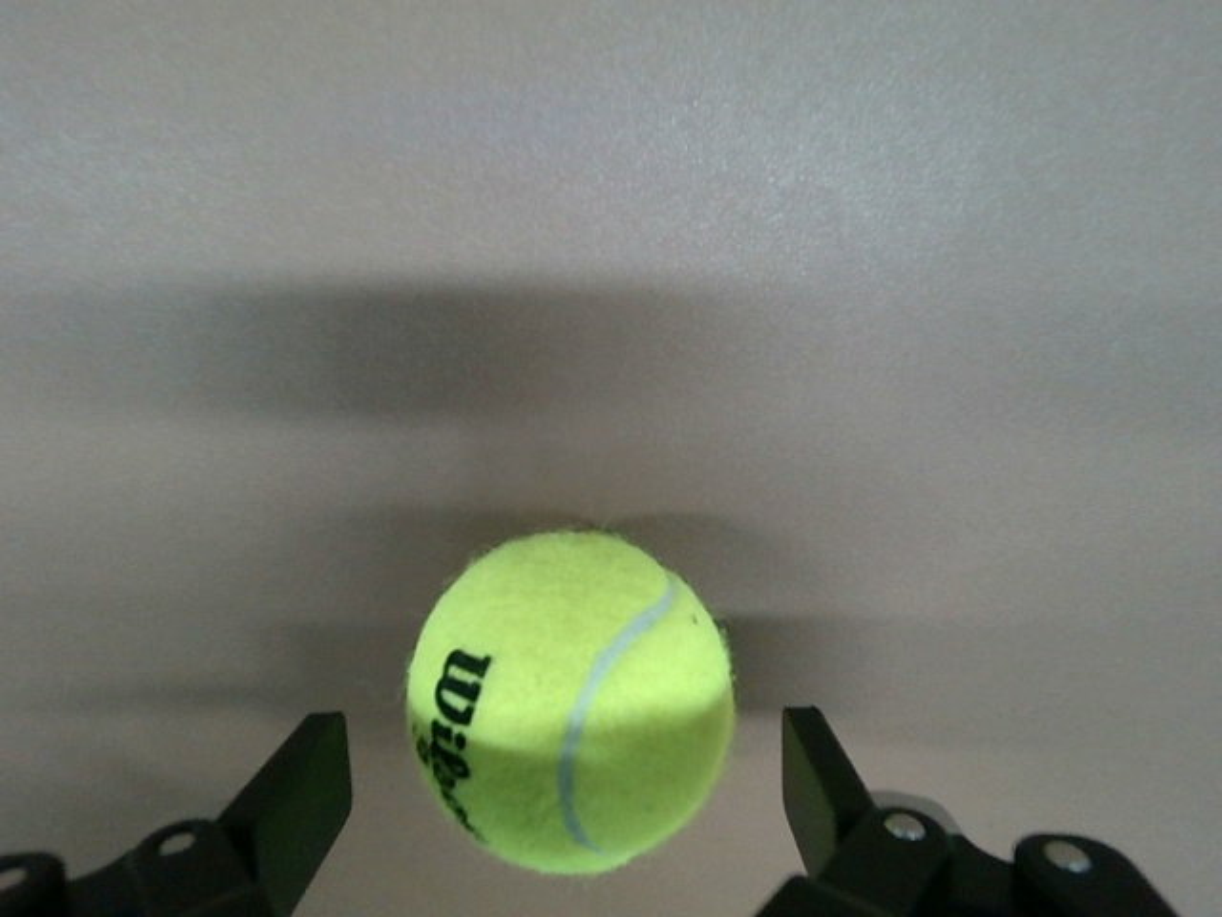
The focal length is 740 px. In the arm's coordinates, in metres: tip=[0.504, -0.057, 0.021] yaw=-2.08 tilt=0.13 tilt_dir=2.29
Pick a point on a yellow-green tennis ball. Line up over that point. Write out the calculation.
Yellow-green tennis ball: at (569, 686)
Going straight down, the gripper lands at: (566, 730)
Error right in the image ~ 0.005 m
Error up in the image ~ 0.029 m
Image right, in the arm's axes = (cos(yaw), sin(yaw)) = (cos(-2.08), sin(-2.08)) = (-0.487, -0.873)
Image up, in the arm's axes = (-sin(yaw), cos(yaw)) = (0.873, -0.487)
Move = error right * image right + error up * image up = 0.005 * (-0.487, -0.873) + 0.029 * (0.873, -0.487) = (0.023, -0.018) m
Target = tip + move = (0.504, -0.057) + (0.023, -0.018) = (0.527, -0.075) m
Distance to move = sqrt(0.023**2 + (-0.018)**2) = 0.029 m
Already lined up (within 0.02 m)? 0.029 >= 0.02, so no
